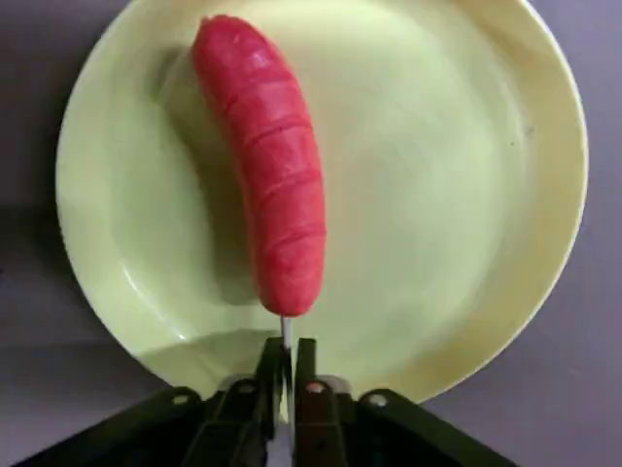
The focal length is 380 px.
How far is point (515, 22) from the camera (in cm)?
11.8
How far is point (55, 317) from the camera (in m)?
0.16
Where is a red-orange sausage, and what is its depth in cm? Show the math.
Location: (267, 165)
Opposite edges: (237, 171), (317, 148)
Apparent size = √((317 - 237)² + (171 - 148)²) = 83 px
True size ≈ 2.6 cm
Depth = focal length × true size / apparent size = 380 × 2.6 / 83 = 11.9 cm
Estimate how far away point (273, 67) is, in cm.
10.9
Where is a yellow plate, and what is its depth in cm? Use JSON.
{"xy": [466, 195], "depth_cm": 15.0}
